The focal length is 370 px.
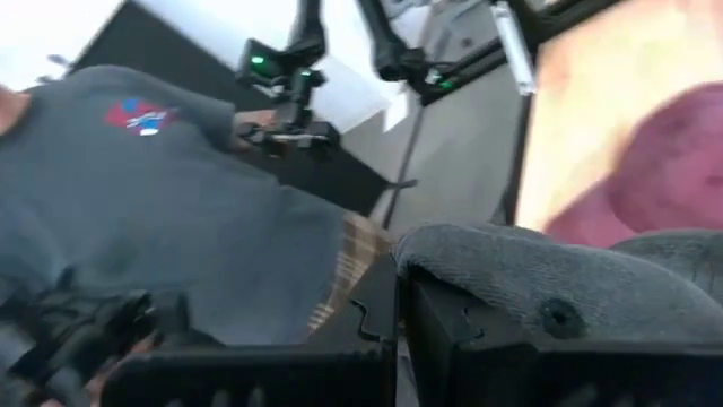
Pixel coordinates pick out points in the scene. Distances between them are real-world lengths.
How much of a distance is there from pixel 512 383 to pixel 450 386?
2.3cm

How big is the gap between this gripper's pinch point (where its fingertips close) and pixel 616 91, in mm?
506

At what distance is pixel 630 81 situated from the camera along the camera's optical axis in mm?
459

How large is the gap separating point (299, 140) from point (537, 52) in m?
0.45

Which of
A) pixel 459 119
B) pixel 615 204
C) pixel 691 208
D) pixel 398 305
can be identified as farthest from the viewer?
pixel 459 119

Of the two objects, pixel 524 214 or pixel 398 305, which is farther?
pixel 524 214

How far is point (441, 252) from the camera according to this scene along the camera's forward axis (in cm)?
8.6

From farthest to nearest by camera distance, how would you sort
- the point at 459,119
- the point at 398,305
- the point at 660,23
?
the point at 459,119
the point at 660,23
the point at 398,305

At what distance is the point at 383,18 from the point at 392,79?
0.13 metres

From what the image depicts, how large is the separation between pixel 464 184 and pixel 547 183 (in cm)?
170.3

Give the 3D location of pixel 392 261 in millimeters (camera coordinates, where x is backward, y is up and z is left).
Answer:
(-97, -15, -7)

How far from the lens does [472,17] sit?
10.605 ft

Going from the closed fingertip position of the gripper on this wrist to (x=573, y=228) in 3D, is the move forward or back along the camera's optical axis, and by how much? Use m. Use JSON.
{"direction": "forward", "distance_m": 0.258}

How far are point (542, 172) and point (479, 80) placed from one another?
33.5 centimetres

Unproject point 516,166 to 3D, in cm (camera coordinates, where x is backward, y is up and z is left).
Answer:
(-53.8, 5.6, -22.0)

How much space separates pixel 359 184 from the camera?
274.8cm

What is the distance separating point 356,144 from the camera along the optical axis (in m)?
3.92

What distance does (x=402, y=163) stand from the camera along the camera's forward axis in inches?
114.29

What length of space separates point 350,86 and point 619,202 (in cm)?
356.3

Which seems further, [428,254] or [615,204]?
[615,204]

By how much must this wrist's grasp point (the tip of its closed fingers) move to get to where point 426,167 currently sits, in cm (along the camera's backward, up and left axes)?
(-246.6, 27.9, -40.3)

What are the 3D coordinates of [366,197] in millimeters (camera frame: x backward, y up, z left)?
(-2796, 57, 10)

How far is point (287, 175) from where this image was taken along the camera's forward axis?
2.46 meters

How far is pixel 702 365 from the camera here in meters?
0.04

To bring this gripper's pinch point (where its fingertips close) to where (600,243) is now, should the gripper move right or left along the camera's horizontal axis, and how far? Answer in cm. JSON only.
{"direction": "right", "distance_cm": 20.5}

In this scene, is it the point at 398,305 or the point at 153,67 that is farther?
the point at 153,67

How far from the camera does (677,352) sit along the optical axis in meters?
0.03
